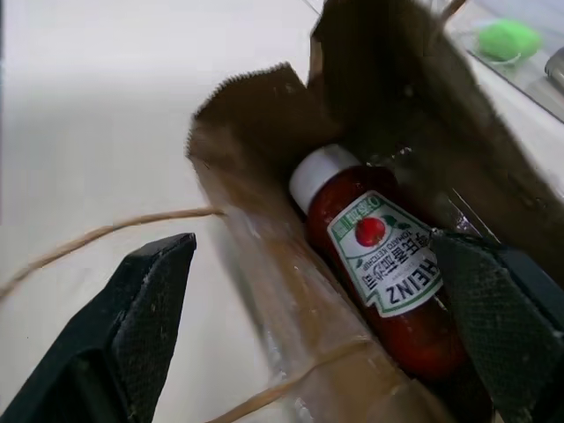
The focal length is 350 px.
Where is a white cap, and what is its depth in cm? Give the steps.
Position in the image: (322, 173)
Edge pixels: (293, 197), (345, 149)
Size in pixels = √((345 − 293)² + (197 − 149)²) = 71 px
Physical size ≈ 4.2 cm
Distance from the camera = focal length × physical size / size in pixels = 350 × 4.2 / 71 = 20.7 cm
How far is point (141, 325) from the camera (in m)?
0.066
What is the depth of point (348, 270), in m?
0.177
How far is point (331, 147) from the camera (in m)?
0.208
